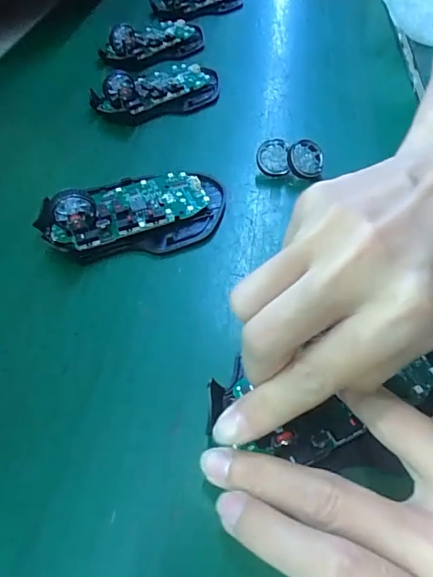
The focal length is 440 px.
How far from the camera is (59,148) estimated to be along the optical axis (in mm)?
480

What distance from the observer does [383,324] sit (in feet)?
0.444

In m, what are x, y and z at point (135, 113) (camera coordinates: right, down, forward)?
(-0.065, -0.141, 0.354)

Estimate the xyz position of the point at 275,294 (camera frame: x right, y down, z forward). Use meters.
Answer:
(0.020, 0.002, 0.150)

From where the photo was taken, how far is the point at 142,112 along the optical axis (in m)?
0.355

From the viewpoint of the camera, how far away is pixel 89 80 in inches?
17.24

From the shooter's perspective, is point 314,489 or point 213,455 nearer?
point 314,489

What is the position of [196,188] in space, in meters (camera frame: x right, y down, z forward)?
(-0.013, -0.066, 0.287)

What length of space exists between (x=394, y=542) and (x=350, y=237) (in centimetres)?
9.0

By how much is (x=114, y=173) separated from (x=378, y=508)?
18.11 inches

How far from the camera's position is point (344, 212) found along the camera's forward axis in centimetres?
14.7

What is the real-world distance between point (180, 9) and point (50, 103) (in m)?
0.179

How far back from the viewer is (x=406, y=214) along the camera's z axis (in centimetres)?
14.3

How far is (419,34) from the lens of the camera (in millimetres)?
416

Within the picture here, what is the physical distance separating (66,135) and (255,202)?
0.285 metres

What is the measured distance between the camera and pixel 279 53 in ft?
1.407

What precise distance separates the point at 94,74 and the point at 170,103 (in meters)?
0.122

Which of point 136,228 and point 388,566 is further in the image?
point 136,228

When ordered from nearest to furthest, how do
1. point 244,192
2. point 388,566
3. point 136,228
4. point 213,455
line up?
point 388,566 < point 213,455 < point 136,228 < point 244,192

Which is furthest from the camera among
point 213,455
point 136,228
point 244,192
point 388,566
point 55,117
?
point 55,117

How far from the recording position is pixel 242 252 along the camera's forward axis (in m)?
0.265

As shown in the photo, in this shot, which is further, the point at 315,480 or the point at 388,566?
the point at 315,480
